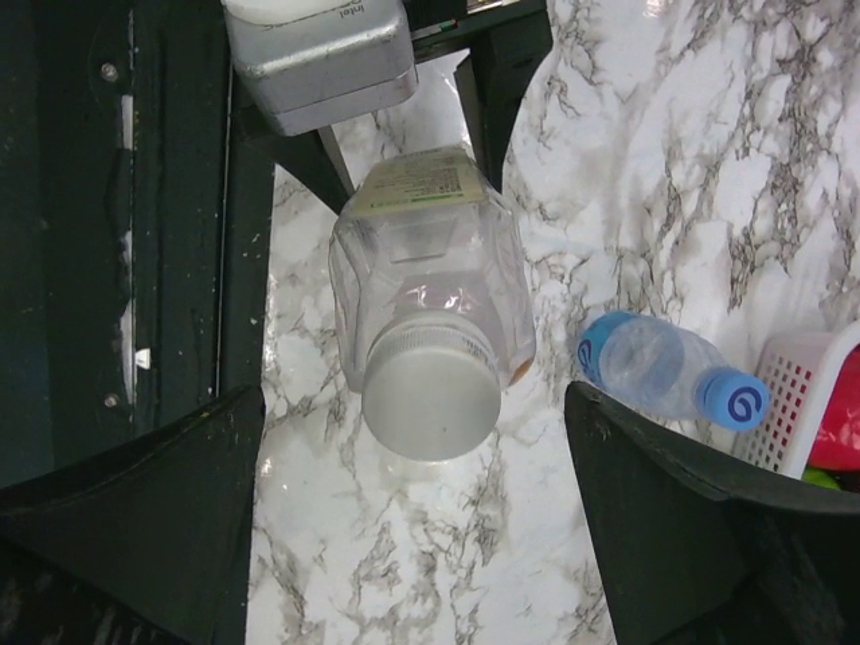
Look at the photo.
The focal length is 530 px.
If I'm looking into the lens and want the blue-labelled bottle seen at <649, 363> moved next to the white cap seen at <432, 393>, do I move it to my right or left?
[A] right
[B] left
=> [A]
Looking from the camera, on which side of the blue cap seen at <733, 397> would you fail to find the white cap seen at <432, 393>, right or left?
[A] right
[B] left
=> [A]
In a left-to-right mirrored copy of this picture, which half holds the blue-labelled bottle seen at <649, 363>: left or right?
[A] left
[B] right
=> [A]
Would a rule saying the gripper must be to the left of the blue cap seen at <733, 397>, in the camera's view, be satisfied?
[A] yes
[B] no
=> [A]
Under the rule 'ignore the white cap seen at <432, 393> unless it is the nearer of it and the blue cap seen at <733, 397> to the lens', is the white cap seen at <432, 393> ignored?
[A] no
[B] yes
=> [A]
